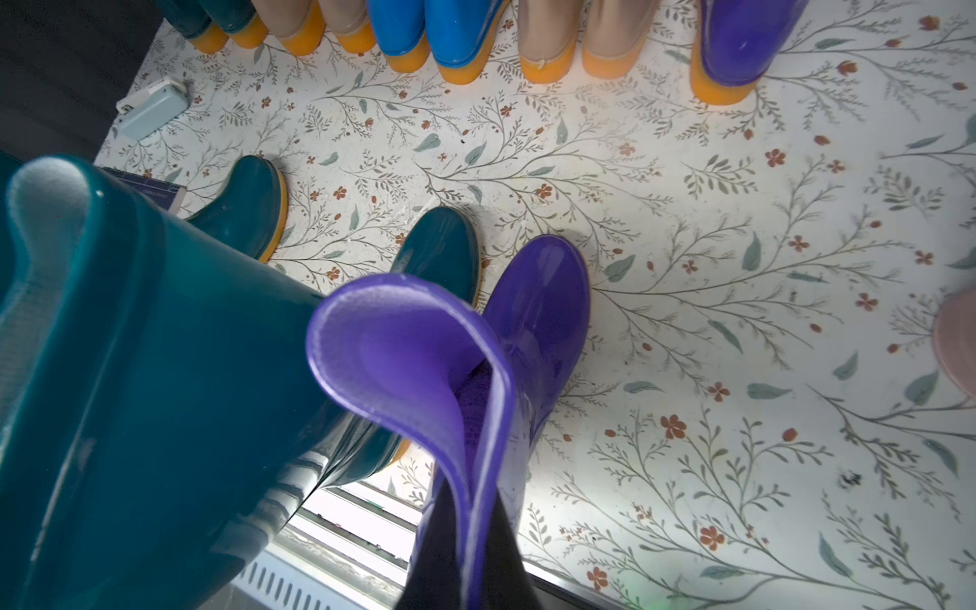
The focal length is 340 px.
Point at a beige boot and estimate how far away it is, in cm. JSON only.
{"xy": [540, 32], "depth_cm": 32.7}
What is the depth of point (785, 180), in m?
0.309
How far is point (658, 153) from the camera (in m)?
0.340
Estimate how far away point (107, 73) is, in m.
0.569
